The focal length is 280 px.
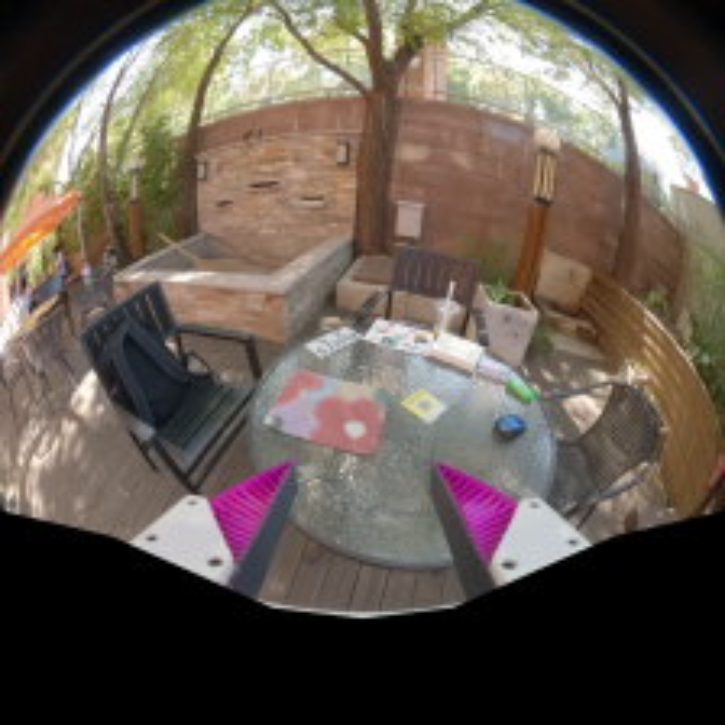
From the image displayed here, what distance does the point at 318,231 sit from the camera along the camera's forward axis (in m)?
3.323

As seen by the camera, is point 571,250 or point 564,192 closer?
point 564,192

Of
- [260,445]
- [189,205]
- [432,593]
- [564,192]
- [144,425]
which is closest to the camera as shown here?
[260,445]

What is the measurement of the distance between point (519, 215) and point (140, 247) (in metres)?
5.426

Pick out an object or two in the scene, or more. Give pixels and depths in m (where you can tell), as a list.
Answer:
- white box [509,325]: 1.866 m
- red mat [328,412]: 0.640 m
- black chair [205,422]: 0.944 m
- yellow-green square [425,409]: 0.669 m
- round glass table [383,487]
- brick wall [309,163]: 2.796 m

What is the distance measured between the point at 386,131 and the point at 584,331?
3280 millimetres

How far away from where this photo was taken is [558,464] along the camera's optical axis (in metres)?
0.919

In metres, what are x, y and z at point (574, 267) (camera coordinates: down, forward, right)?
(-1.226, 2.735, 2.746)

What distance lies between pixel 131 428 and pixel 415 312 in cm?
239.5

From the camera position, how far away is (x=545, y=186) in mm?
1598

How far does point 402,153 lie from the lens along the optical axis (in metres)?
2.731

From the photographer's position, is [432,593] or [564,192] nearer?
[432,593]

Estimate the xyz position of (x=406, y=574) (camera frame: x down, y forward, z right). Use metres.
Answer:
(0.854, 0.884, 0.174)

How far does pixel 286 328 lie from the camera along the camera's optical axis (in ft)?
6.796

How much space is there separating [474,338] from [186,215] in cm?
428.4

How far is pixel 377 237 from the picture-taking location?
3264 mm

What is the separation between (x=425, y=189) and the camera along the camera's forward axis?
294.9 centimetres

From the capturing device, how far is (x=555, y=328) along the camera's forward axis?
2.688 metres
